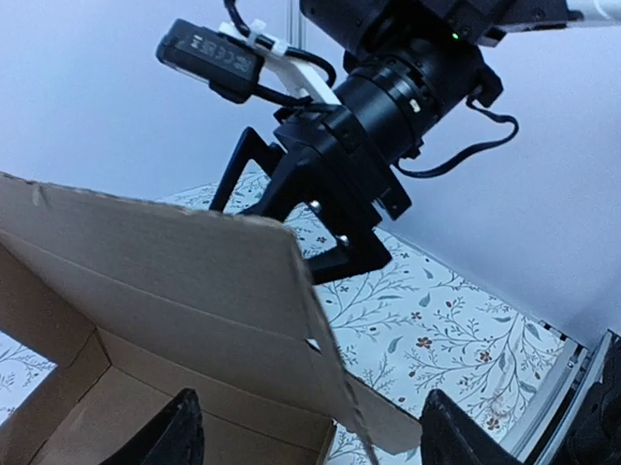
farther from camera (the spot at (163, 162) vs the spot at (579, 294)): spot at (163, 162)
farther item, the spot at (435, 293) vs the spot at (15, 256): spot at (435, 293)
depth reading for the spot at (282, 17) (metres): 0.69
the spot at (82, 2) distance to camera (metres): 0.45
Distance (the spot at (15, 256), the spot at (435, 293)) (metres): 0.48
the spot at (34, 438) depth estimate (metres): 0.24
